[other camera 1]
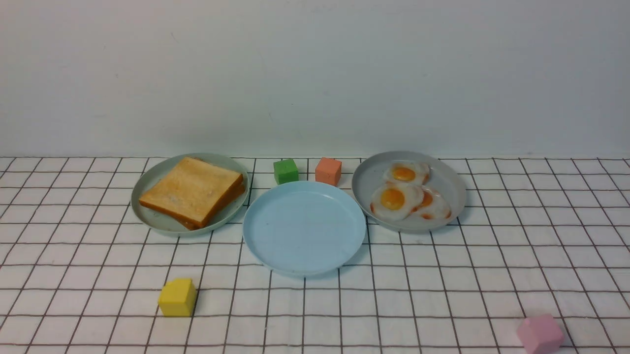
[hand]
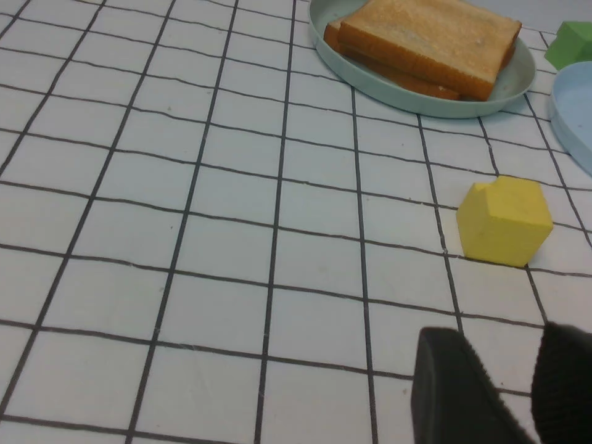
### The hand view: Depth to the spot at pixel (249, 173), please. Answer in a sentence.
The camera sees the spot at pixel (249, 173) at a depth of 13 inches.

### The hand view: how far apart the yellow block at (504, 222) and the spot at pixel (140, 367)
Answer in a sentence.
distance from the yellow block at (504, 222) to the spot at pixel (140, 367) is roughly 8 inches

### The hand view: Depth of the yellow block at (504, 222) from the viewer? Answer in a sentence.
The distance between the lens and the yellow block at (504, 222) is 11 inches.

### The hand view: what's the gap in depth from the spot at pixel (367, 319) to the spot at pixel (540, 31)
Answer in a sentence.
The camera's distance to the spot at pixel (540, 31) is greater than its distance to the spot at pixel (367, 319) by 11 inches.

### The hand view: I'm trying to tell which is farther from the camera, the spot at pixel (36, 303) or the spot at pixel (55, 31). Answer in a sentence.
Of the spot at pixel (36, 303) and the spot at pixel (55, 31), the more distant from the viewpoint is the spot at pixel (55, 31).

